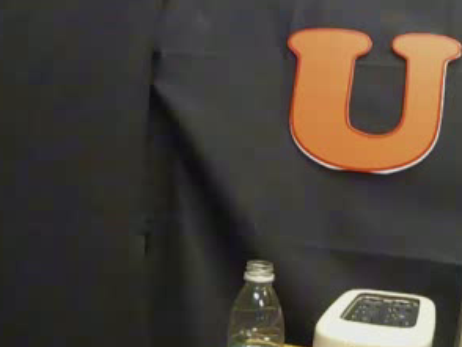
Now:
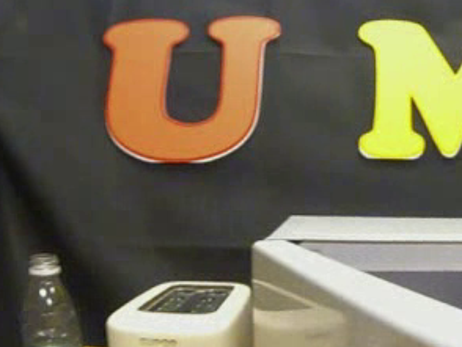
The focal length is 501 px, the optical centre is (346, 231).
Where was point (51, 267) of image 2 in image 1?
[265, 275]
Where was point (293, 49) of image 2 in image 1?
out of view
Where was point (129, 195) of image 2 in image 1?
[309, 198]
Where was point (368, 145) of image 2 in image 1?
out of view
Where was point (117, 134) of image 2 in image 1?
[300, 139]
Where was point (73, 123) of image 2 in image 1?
[255, 124]
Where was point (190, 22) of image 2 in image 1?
[374, 35]
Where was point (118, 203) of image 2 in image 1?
[297, 205]
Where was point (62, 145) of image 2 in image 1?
[244, 145]
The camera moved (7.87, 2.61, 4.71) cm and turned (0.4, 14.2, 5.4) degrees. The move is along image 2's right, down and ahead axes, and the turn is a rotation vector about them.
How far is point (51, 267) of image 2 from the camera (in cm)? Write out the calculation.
Match in image 1: (265, 275)
Lens distortion: too large to triangulate
Depth by eye ≈ 41.4 cm
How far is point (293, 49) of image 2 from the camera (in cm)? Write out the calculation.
Match in image 1: out of view, so can't triangulate
Depth by eye ≈ 79.4 cm
